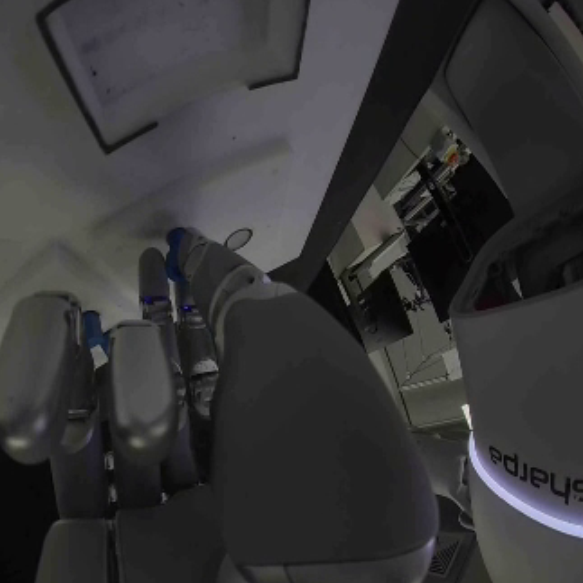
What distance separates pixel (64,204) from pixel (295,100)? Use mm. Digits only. 111
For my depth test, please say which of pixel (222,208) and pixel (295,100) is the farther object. pixel (222,208)
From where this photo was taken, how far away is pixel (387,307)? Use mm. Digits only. 1509
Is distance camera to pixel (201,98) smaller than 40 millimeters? no
